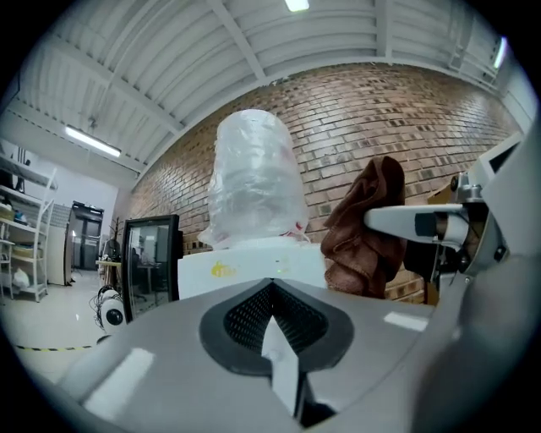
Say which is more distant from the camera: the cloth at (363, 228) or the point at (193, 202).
The point at (193, 202)
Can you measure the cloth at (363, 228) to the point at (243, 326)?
0.147 meters
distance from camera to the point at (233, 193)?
0.257 meters
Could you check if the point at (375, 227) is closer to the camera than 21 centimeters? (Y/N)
Y
